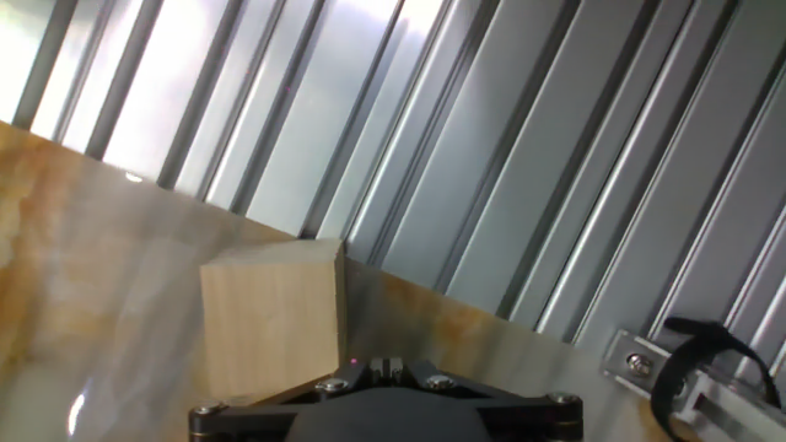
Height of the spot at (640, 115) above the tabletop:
0 centimetres
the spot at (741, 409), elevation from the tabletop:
6 centimetres
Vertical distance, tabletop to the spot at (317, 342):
6 centimetres
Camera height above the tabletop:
30 centimetres
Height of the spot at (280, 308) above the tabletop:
6 centimetres
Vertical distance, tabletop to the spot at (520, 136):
0 centimetres
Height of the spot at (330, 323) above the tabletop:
6 centimetres
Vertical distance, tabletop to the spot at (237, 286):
6 centimetres
